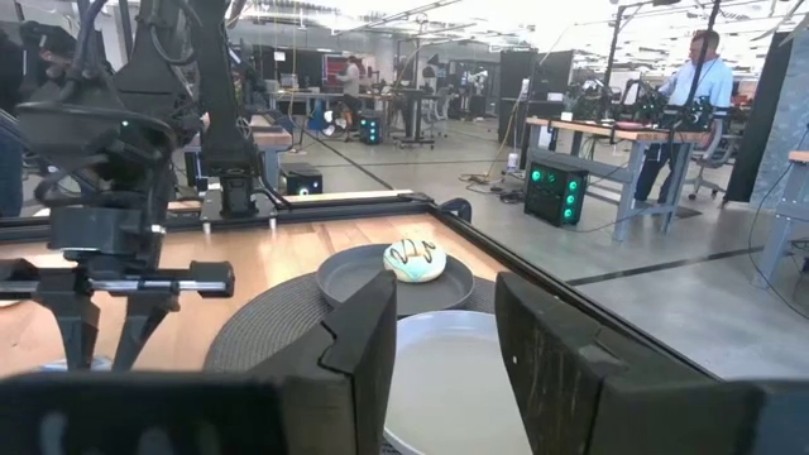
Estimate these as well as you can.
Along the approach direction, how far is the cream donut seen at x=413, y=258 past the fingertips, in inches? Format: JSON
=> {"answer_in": 15.3}
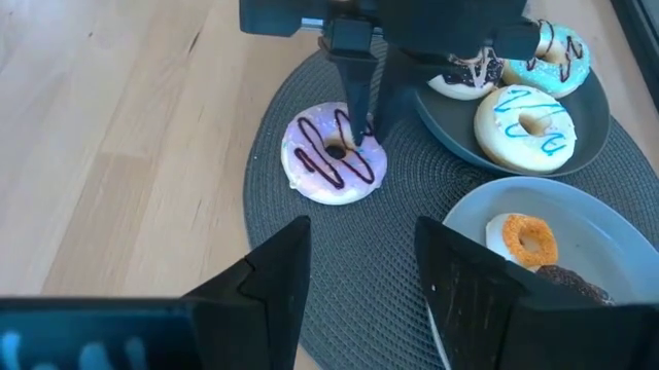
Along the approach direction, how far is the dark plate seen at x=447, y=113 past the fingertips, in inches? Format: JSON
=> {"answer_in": 8.1}
